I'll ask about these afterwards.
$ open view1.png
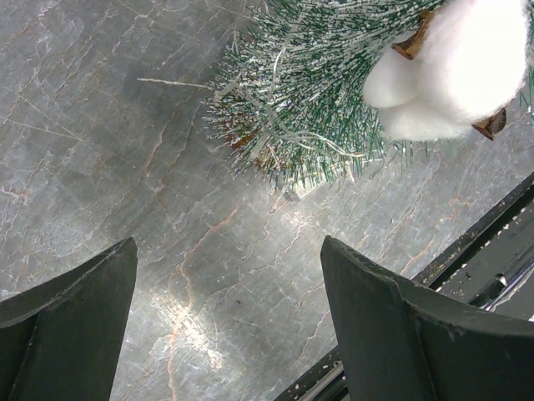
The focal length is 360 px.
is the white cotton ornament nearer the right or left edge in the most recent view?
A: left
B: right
B
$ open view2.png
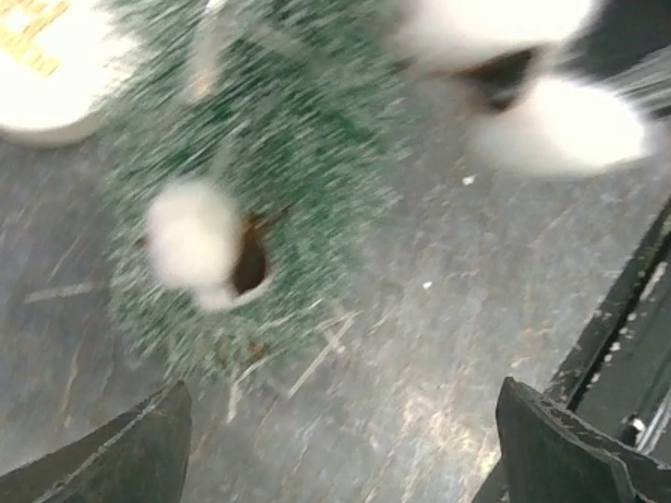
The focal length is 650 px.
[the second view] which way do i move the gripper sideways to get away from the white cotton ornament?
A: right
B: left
A
